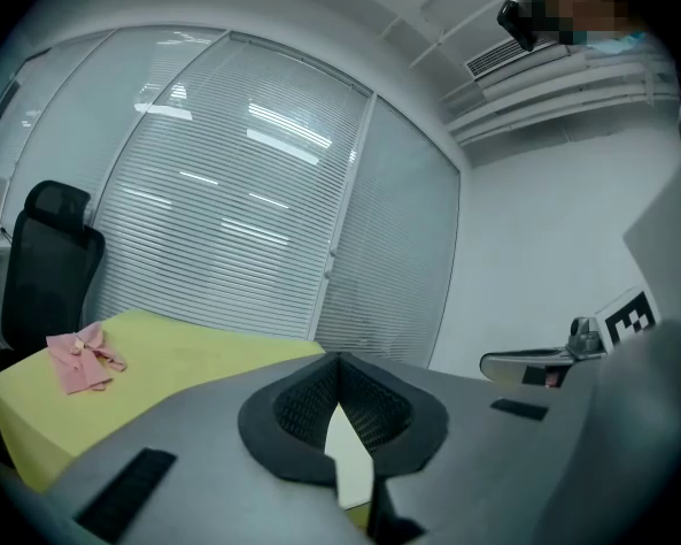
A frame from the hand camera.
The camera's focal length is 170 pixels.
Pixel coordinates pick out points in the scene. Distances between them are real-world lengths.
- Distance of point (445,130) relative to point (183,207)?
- approximately 204 cm
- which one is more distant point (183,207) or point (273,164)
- point (273,164)
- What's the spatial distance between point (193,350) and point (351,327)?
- approximately 68 cm
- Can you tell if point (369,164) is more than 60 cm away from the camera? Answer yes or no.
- yes
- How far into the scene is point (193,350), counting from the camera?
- approximately 37 cm
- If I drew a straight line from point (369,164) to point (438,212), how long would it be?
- approximately 65 cm
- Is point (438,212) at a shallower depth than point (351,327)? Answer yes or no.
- no
